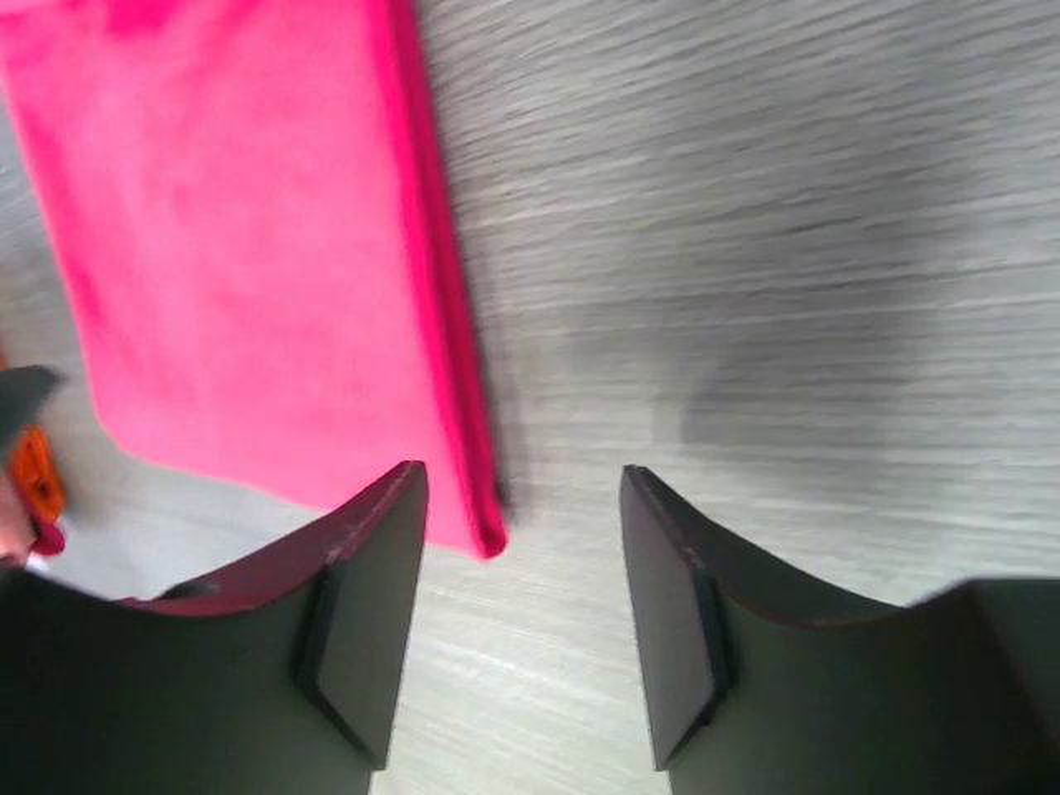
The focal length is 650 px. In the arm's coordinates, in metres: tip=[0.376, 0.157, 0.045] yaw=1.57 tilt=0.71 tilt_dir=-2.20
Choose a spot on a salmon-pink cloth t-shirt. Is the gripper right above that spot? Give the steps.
Salmon-pink cloth t-shirt: pixel (234, 158)
Spot straight below the gripper: (585, 423)
Gap right in the image ≈ -0.109 m
Gap up in the image ≈ 0.060 m
Image right, in the arm's axes = (cos(yaw), sin(yaw)) = (cos(1.57), sin(1.57)) = (0.001, 1.000)
Image up, in the arm's axes = (-sin(yaw), cos(yaw)) = (-1.000, 0.001)
Move = gap right * image right + gap up * image up = -0.109 * (0.001, 1.000) + 0.060 * (-1.000, 0.001) = (-0.060, -0.109) m
New position = tip + move = (0.376, 0.157) + (-0.060, -0.109) = (0.316, 0.048) m
Distance to move = sqrt((-0.060)^2 + (-0.109)^2) = 0.124 m
Lined up (within 0.02 m)? 0.124 >= 0.02, so no
